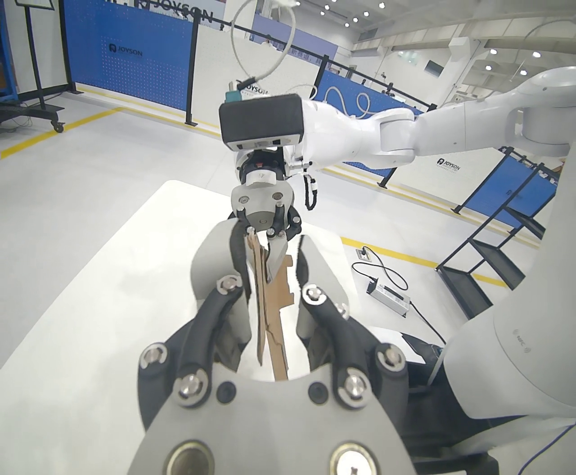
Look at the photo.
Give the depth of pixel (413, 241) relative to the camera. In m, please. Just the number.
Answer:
2.23
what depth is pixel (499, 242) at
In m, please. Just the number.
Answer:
2.87
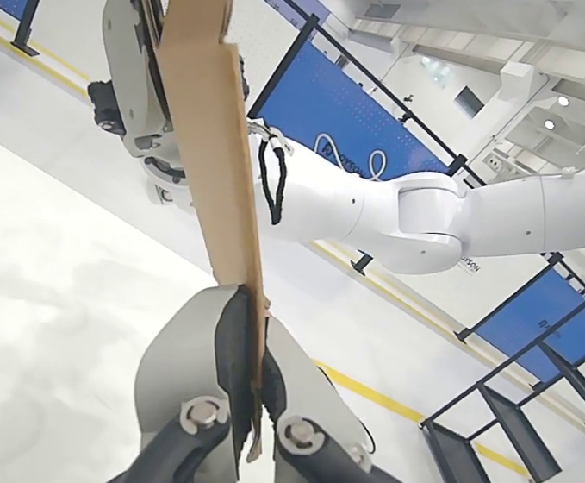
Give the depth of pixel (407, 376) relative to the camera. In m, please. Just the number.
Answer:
2.57
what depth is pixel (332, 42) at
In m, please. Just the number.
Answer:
2.88
